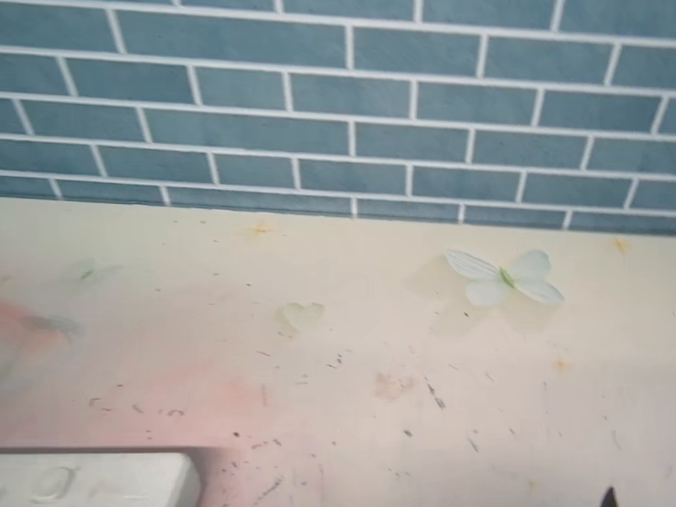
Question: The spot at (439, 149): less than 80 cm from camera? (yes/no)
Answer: yes

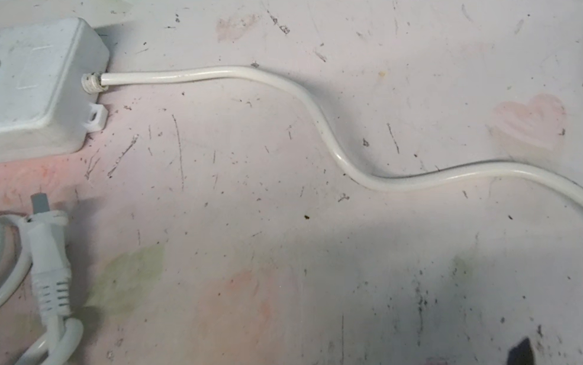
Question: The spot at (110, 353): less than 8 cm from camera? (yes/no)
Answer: no

